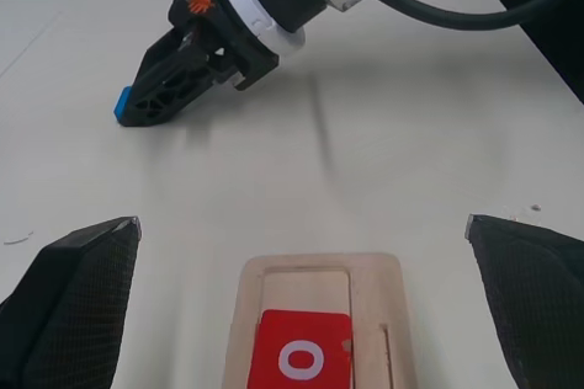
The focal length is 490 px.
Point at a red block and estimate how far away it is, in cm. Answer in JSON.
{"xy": [302, 348], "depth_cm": 15.3}
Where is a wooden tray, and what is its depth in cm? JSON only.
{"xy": [359, 284], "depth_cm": 17.7}
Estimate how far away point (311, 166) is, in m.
0.24
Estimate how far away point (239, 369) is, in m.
0.16
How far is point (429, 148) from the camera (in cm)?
23.9
